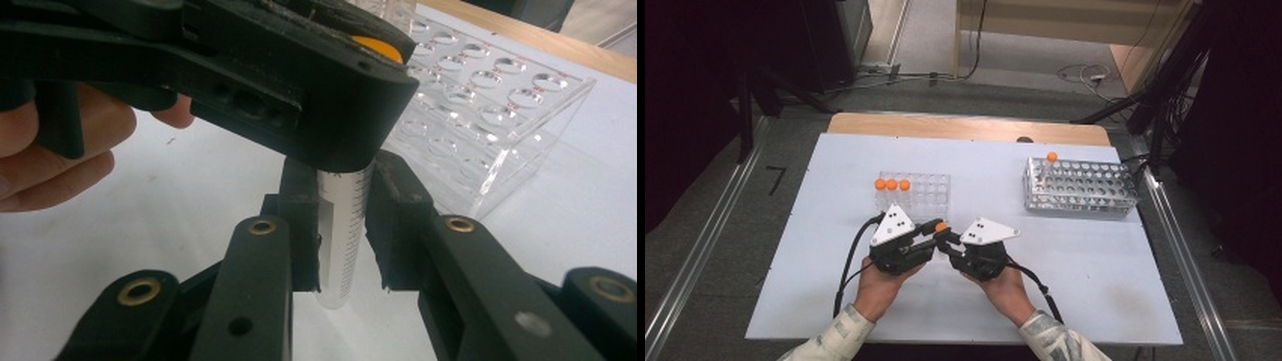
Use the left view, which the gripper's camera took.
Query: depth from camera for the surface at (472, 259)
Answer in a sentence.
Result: That's 0.061 metres.
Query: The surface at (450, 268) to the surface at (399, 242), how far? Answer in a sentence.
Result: It's about 0.017 metres.
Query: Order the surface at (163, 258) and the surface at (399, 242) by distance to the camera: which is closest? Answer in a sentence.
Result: The surface at (399, 242) is in front.
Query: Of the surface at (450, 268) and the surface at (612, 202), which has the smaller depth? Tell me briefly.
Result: Looks like the surface at (450, 268).
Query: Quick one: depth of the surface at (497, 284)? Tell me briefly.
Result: 0.055 metres, roughly.
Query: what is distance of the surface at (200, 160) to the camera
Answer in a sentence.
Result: I'd say 0.249 metres.
